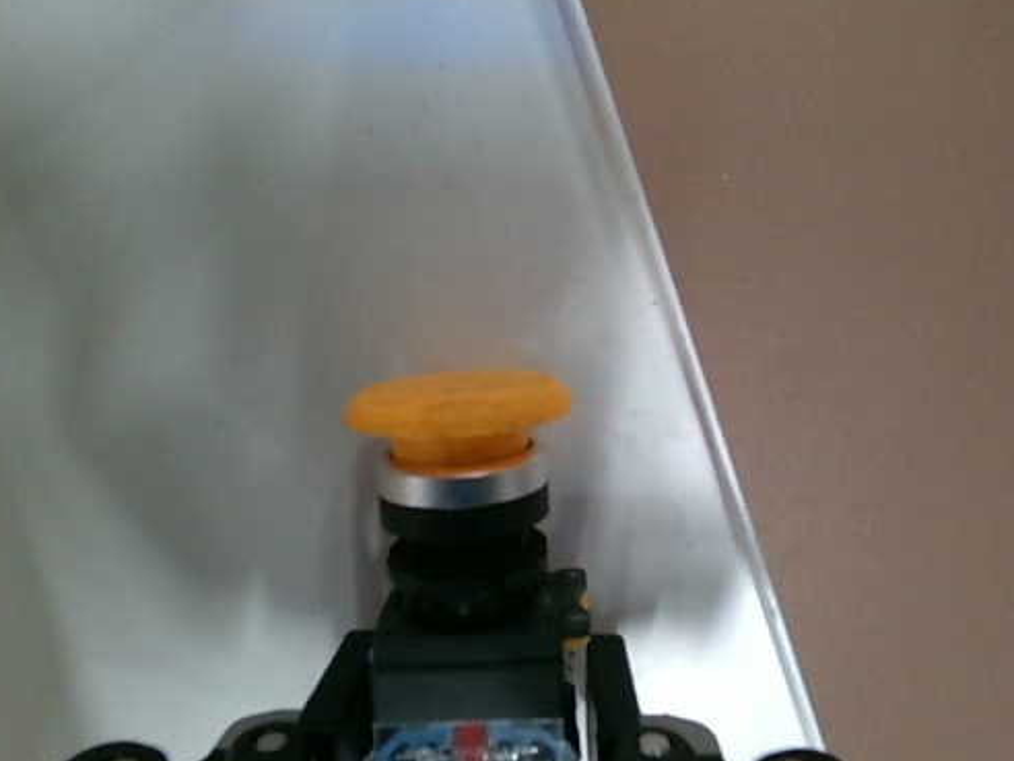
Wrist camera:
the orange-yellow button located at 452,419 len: 3.8 cm
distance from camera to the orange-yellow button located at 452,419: 13.7 cm
